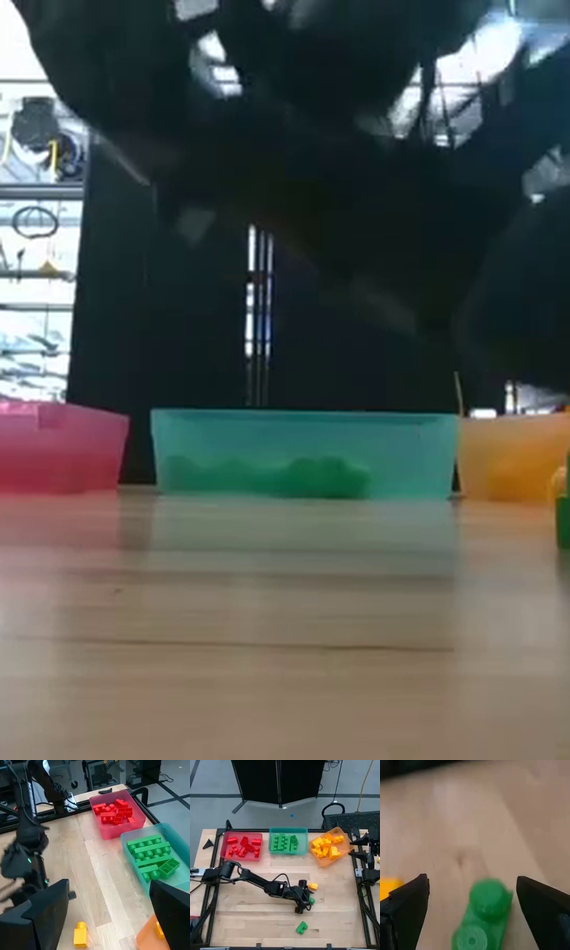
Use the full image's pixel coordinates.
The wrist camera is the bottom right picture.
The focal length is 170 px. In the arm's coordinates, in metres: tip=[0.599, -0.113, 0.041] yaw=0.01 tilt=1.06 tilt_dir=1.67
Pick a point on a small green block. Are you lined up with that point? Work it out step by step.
Small green block: pixel (483, 916)
Spot straight below the gripper: (475, 893)
Gap right in the image ≈ 0.004 m
Gap up in the image ≈ -0.014 m
Image right, in the arm's axes = (cos(yaw), sin(yaw)) = (cos(0.01), sin(0.01)) = (1.000, 0.010)
Image up, in the arm's axes = (-sin(yaw), cos(yaw)) = (-0.010, 1.000)
Move = gap right × image right + gap up × image up = 0.004 × (1.000, 0.010) + (-0.014) × (-0.010, 1.000) = (0.004, -0.014) m
New position = tip + move = (0.599, -0.113) + (0.004, -0.014) = (0.603, -0.127) m
Length of the move = √(0.004² + (-0.014)²) = 0.015 m
Lined up (within 0.02 m)? 0.015 < 0.02, so yes
